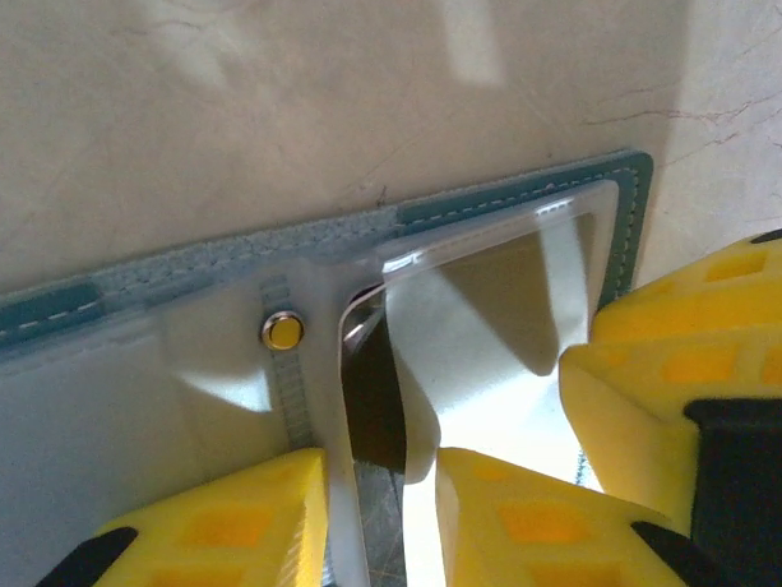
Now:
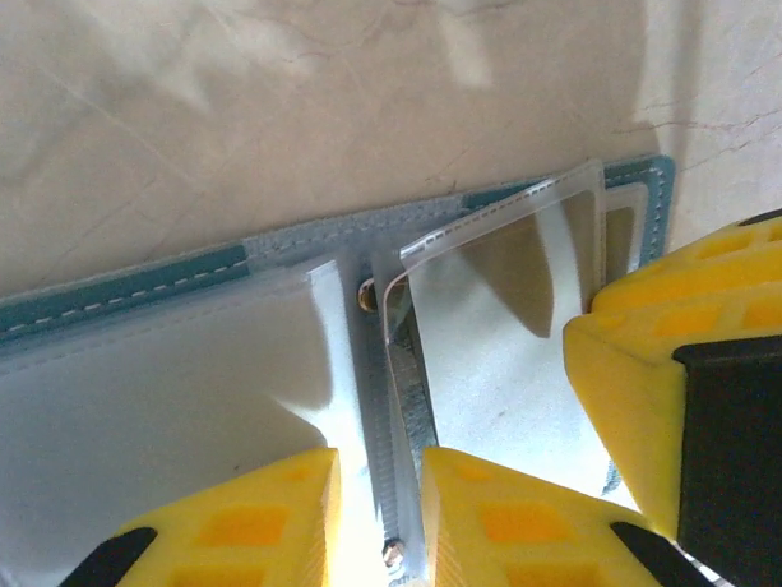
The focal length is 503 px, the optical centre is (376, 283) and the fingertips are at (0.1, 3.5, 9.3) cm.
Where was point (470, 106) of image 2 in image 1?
[400, 94]
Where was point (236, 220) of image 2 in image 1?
[88, 245]
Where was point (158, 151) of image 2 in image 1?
out of view
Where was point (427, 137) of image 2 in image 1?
[347, 134]
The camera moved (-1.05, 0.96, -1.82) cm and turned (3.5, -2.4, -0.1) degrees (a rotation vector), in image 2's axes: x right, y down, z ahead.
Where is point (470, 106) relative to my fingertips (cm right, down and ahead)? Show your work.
Same point in image 1: (400, 94)
Lens distortion: small
Without the rotation = (400, 94) rotated by (-3.5, 2.4, 0.1) degrees = (421, 128)
Parallax in x = 421 - 470 = -49 px
Pixels from centre = 421 - 376 = 45 px
Depth = (focal length · move right - pixels from centre · move ahead) / parallax = (503 · (-1.05) - 45 · (-1.82)) / (-49) = (-528.15 - (-81.9)) / (-49) = -446.25 / (-49) = 9.1 cm
Right of the camera = (x - centre x) · depth / focal length = (470 - 376) · 9.1 / 503 = 1.7 cm
Down from the camera = (y - centre y) · depth / focal length = (106 - 283) · 9.1 / 503 = -3.2 cm
Offset = (right, down, depth) - fingertips = (1.7, -3.2, 9.1) - (0.1, 3.5, 9.3) = (1.6, -6.7, -0.2) cm
Is that point where the fingertips would close? no
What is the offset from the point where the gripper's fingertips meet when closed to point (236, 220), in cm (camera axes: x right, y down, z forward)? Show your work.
Same point in image 1: (88, 245)
Lens distortion: small
Without the rotation = (88, 245) rotated by (-3.5, 2.4, 0.1) degrees = (116, 276)
Parallax in x = 116 - 236 = -120 px
Pixels from centre = 116 - 376 = -260 px
Depth = (focal length · move right - pixels from centre · move ahead) / parallax = (503 · (-1.05) - (-260) · (-1.82)) / (-120) = (-528.15 - 473.2) / (-120) = -1001.35 / (-120) = 8.3 cm
Right of the camera = (x - centre x) · depth / focal length = (236 - 376) · 8.3 / 503 = -2.3 cm
Down from the camera = (y - centre y) · depth / focal length = (220 - 283) · 8.3 / 503 = -1.0 cm
Offset = (right, down, depth) - fingertips = (-2.3, -1.0, 8.3) - (0.1, 3.5, 9.3) = (-2.4, -4.5, -1.0) cm
Is that point where the fingertips would close? no
